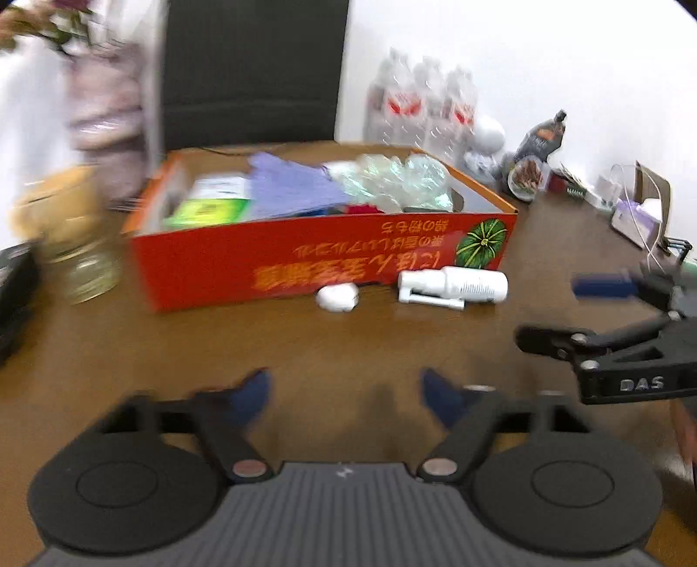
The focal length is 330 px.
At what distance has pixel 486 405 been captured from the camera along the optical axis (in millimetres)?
85

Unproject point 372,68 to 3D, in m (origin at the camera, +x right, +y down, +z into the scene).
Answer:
(0.043, -0.382, 0.455)

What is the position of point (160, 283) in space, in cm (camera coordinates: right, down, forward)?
(-13.5, -0.7, 20.8)

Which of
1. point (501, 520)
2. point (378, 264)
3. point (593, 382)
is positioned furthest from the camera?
point (378, 264)

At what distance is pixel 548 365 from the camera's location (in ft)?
0.711

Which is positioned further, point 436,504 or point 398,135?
point 398,135

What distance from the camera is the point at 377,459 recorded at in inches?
6.16

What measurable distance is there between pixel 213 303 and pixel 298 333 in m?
0.072

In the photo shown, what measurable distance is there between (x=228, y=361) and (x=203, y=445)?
13.5 centimetres

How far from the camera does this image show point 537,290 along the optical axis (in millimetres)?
297

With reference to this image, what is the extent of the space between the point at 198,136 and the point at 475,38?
20.34 inches

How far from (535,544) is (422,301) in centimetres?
23.1

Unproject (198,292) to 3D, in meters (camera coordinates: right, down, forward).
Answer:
(-0.110, -0.001, 0.223)

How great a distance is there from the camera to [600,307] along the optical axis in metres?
0.288

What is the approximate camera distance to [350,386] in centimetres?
19.3

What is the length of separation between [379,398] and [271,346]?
7.9 centimetres

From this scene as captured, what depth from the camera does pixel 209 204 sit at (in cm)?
26.1

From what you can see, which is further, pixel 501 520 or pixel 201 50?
pixel 201 50

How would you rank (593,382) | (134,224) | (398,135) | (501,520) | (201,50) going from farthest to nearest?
(398,135) > (201,50) > (134,224) > (593,382) > (501,520)

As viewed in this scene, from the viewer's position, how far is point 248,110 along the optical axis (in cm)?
36.8

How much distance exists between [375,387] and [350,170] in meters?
0.273

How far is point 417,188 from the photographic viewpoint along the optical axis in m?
0.307

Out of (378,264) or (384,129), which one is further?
(384,129)
